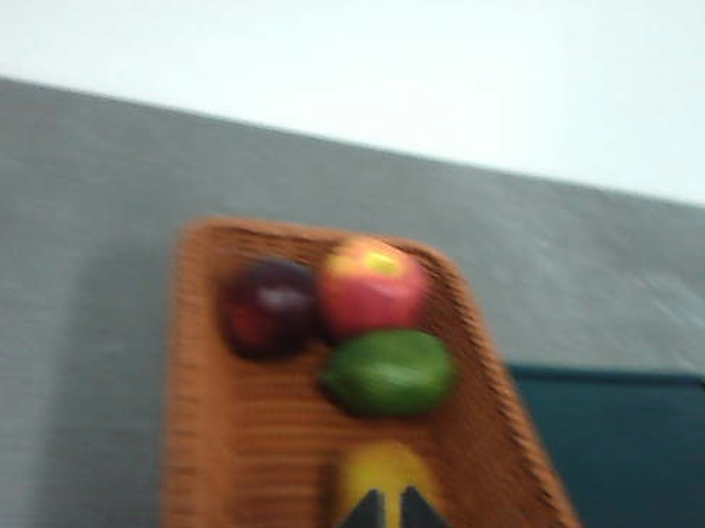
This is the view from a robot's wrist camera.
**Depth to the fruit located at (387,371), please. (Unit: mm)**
About 385 mm from the camera.

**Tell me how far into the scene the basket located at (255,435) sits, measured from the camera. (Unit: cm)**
About 38 cm.

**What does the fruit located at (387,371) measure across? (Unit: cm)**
Roughly 5 cm.

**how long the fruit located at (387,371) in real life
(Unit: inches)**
It comes to about 3 in.

